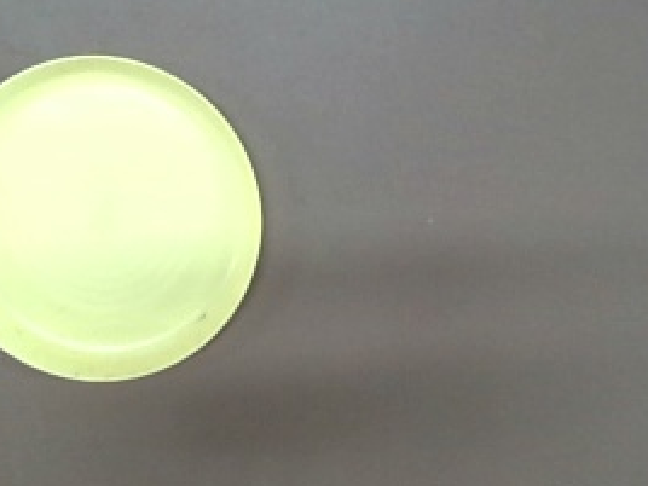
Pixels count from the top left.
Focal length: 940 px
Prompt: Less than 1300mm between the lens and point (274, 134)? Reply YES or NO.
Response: YES

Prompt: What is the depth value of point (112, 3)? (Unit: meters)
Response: 0.516m

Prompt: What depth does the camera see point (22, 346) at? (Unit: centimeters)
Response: 53.3cm

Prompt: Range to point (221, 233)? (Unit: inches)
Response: 21.1in

